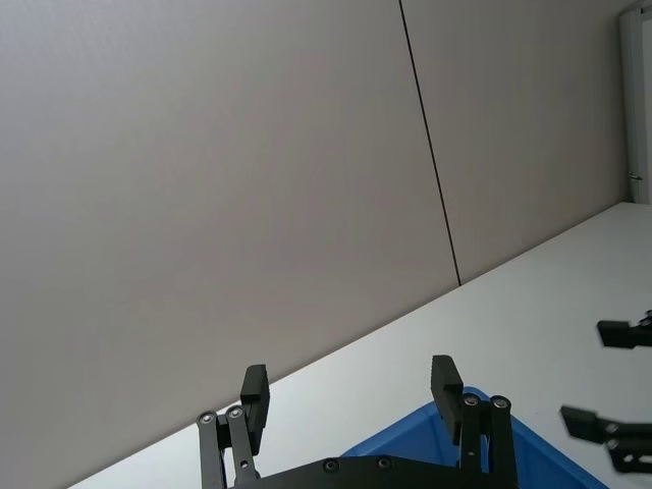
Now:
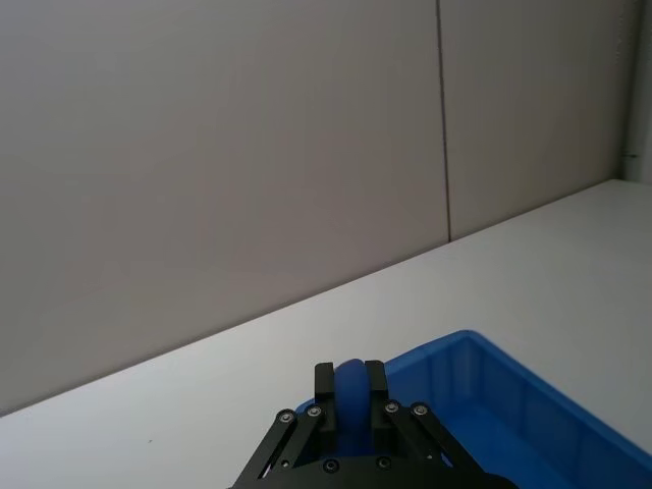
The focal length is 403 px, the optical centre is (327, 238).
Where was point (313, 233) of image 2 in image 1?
[319, 294]
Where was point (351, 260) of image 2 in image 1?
[360, 315]
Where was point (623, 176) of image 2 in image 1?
[633, 199]
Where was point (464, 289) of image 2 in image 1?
[471, 336]
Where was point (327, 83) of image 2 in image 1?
[316, 155]
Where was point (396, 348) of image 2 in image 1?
[405, 405]
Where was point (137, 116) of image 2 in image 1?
[145, 210]
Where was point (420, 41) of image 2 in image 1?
[400, 104]
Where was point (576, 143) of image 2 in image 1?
[575, 173]
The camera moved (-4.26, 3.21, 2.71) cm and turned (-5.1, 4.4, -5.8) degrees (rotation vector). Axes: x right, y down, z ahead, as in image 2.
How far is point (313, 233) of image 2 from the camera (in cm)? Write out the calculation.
Same point in image 1: (319, 294)
Lens distortion: small
With the camera's turn undone = (319, 294) rotated by (5.1, -4.4, 5.8) degrees = (284, 255)
Parallax in x = 284 − 313 = -29 px
Pixels from centre = 284 − 327 = -43 px
Depth = (focal length × move right − pixels from centre × move ahead) / parallax = (403 × (-4.26) − (-43) × 2.71) / (-29) = (-1716.78 − (-116.53)) / (-29) = -1600.25 / (-29) = 55.2 cm
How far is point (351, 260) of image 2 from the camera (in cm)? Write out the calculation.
Same point in image 1: (360, 315)
Lens distortion: small
With the camera's turn undone = (360, 315) rotated by (5.1, -4.4, 5.8) degrees = (323, 280)
Parallax in x = 323 − 351 = -28 px
Pixels from centre = 323 − 327 = -4 px
Depth = (focal length × move right − pixels from centre × move ahead) / parallax = (403 × (-4.26) − (-4) × 2.71) / (-28) = (-1716.78 − (-10.84)) / (-28) = -1705.94 / (-28) = 60.9 cm
